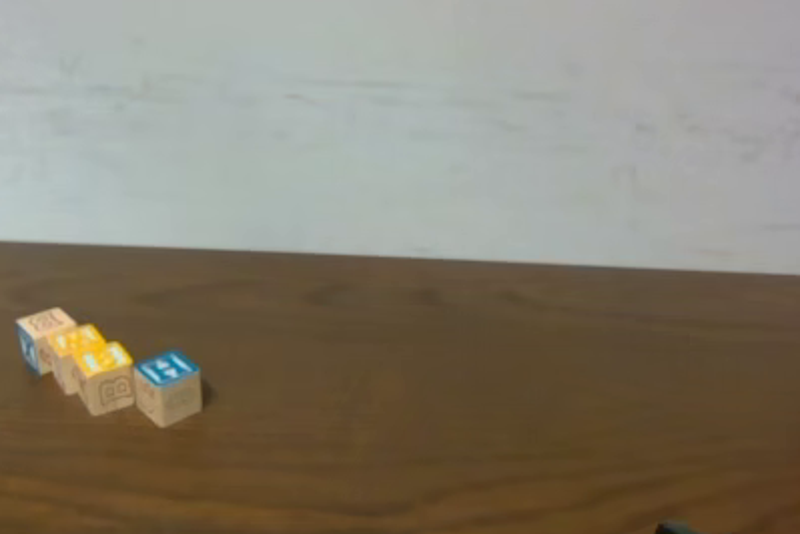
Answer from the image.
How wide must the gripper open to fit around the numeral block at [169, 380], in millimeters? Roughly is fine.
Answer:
40 mm
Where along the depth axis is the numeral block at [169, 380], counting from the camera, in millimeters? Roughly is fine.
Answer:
374 mm
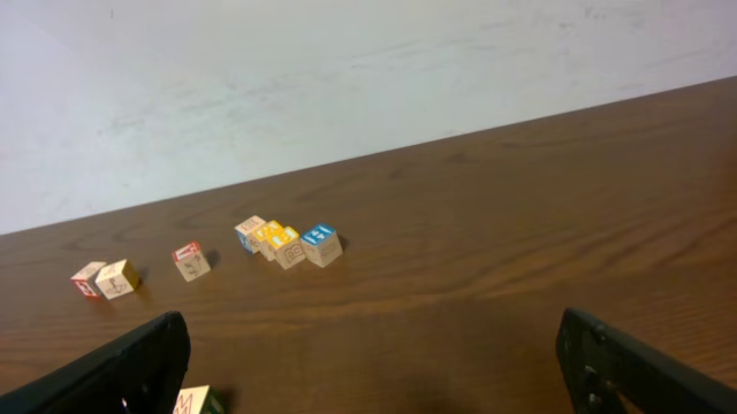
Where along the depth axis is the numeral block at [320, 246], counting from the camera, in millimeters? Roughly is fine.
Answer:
380 mm
